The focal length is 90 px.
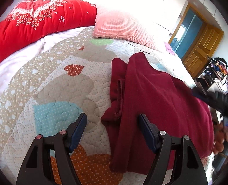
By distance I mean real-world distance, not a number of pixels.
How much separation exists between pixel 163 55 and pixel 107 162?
0.54m

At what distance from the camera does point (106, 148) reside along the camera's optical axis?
0.11 m

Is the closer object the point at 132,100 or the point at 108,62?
the point at 132,100

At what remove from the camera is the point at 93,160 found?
92 mm

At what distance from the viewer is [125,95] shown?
0.13m

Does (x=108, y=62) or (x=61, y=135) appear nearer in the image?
(x=61, y=135)

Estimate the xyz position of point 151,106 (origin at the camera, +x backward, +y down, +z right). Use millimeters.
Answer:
(-133, 23, 59)

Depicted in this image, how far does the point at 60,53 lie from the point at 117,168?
28.5 cm

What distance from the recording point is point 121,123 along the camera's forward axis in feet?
0.35

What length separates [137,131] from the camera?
0.11 m

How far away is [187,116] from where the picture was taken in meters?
0.17

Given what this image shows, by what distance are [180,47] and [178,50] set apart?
14.4 cm

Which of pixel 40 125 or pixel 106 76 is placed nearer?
pixel 40 125

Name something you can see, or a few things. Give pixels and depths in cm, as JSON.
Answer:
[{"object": "dark red fleece garment", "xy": [157, 99], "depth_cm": 14.4}, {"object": "pink waffle-textured pillow", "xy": [120, 27], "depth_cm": 29.4}]

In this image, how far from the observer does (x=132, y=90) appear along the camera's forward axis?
0.14 metres

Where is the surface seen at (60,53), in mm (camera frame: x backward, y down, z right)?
(-207, -114, -151)

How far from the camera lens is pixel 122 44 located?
0.32 metres

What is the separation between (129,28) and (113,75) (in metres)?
0.28
